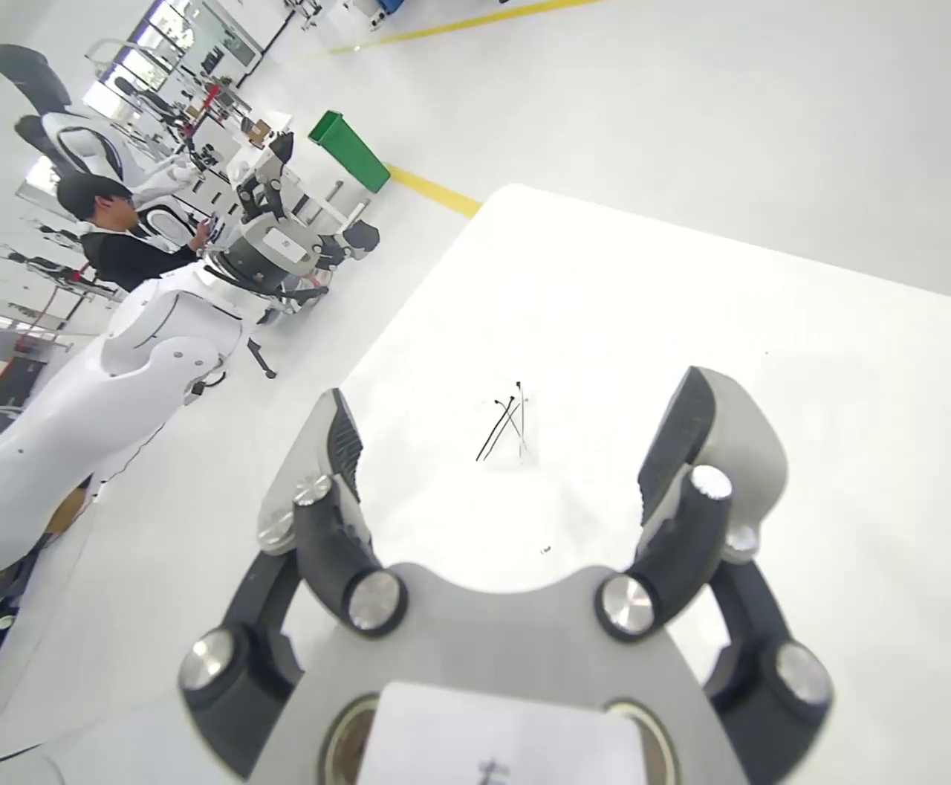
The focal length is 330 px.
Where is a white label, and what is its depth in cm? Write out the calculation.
Location: (506, 736)
Edge pixels: (370, 733), (640, 733)
Apparent size = 640 - 370 = 270 px
True size ≈ 3.5 cm
Distance from the camera = focal length · true size / apparent size = 330 · 3.5 / 270 = 4.3 cm
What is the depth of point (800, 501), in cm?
25.6
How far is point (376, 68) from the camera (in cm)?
342.4
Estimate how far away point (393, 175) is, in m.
2.47
